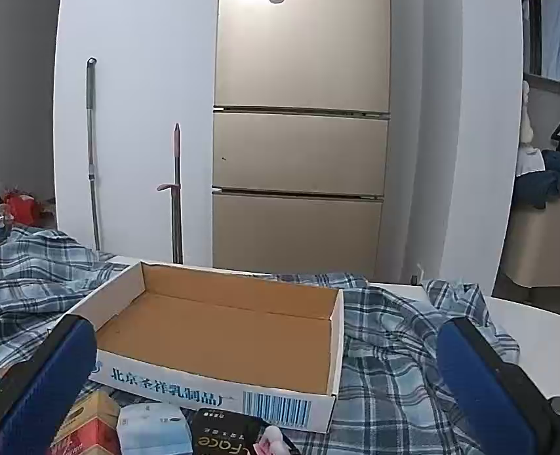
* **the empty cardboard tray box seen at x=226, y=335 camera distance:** 40.1 cm
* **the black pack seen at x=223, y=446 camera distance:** 23.1 cm
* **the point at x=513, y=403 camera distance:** 6.8 cm
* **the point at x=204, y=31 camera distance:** 155.7 cm
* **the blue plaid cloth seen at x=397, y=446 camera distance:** 25.8 cm
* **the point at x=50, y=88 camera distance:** 327.0 cm
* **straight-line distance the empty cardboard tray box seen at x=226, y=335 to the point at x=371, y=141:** 89.4 cm
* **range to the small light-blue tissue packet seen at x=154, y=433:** 19.8 cm
